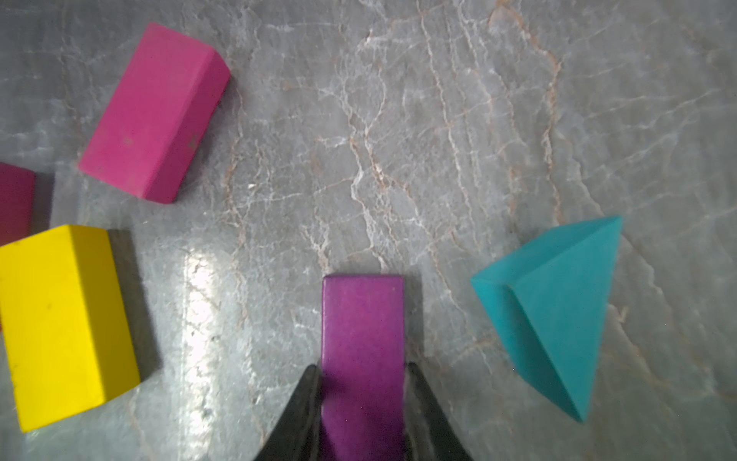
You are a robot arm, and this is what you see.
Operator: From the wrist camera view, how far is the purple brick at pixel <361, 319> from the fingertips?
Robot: approximately 0.9 in
